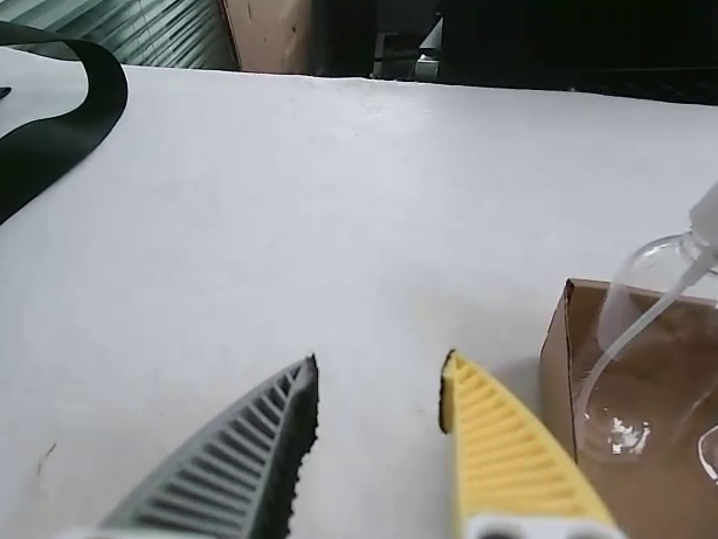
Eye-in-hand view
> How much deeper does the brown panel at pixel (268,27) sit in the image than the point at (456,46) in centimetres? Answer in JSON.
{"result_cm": 50.4}
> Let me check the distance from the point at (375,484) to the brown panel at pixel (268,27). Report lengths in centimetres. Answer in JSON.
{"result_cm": 109.0}
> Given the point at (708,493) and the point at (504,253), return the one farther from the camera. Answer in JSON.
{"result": "point at (504,253)"}
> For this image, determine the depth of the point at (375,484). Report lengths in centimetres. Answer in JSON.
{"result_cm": 22.8}
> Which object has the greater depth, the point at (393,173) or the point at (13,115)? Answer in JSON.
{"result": "point at (13,115)"}
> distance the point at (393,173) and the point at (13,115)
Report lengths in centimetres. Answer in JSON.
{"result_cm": 33.1}
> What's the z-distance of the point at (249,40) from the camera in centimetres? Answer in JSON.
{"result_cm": 103.5}
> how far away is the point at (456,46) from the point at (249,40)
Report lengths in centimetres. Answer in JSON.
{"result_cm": 56.9}
